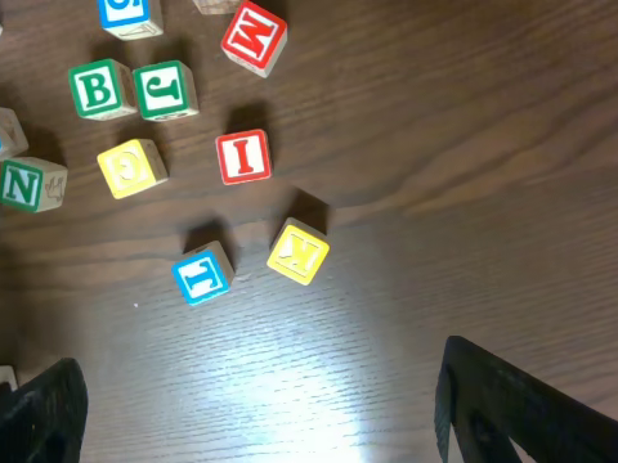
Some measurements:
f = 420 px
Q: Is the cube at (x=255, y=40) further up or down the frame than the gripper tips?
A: In the frame, the cube at (x=255, y=40) appears further up.
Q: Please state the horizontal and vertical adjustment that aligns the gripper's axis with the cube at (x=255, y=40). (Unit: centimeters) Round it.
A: Aligning the claw with the cube at (x=255, y=40) in the tool frame takes 0 centimetres to the right and 7 centimetres up.
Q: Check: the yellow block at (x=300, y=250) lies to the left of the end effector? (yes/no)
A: no
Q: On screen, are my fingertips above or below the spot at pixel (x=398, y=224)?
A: In the shot, the fingertips are below the spot at pixel (x=398, y=224).
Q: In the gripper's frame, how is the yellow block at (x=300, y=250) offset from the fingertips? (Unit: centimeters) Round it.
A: Measured from the fingertips in the tool frame, the yellow block at (x=300, y=250) lies 3 centimetres to the right, 5 centimetres down and 16 centimetres forward.
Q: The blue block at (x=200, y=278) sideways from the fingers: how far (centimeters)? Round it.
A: To line the gripper up with the blue block at (x=200, y=278), it needs to move 3 centimetres to the left.
